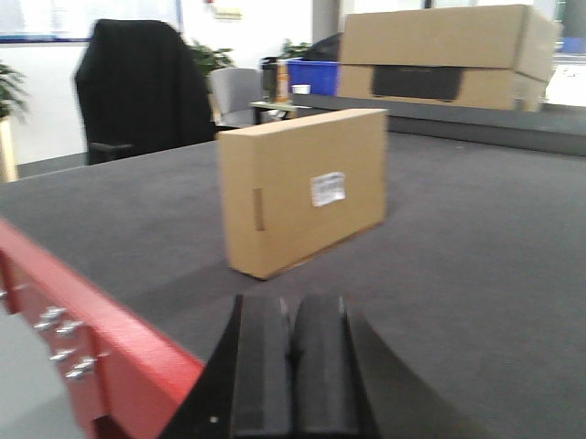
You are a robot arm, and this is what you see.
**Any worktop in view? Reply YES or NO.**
YES

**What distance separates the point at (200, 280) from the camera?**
48.8 centimetres

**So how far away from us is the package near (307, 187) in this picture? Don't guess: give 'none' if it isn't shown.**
51.0 centimetres

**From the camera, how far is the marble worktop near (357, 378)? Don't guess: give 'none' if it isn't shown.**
none

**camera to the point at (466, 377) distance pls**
34.7 centimetres

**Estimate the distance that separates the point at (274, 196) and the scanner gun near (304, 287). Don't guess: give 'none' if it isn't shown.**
none

